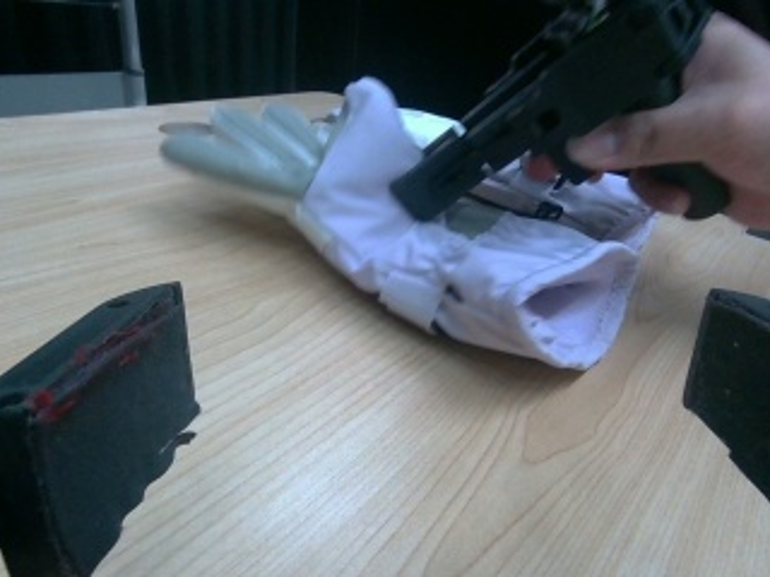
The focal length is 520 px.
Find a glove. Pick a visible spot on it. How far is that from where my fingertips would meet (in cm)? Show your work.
Where the fingertips would meet: at (434, 323), depth ≈ 11.4 cm
Glove: at (511, 282), depth ≈ 19.3 cm
Ahead = object depth - fingertip depth = 19.3 - 11.4 = 7.9 cm
Right of the fingertips ≈ 3.5 cm
Down from the fingertips ≈ -1.0 cm
Total distance = √(ahead² + right² + down²) = √(7.9² + 3.5² + (-1.0)²) = 8.7 cm
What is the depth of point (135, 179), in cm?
34.2
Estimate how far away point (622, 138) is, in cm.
20.2
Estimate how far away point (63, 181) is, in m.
0.324
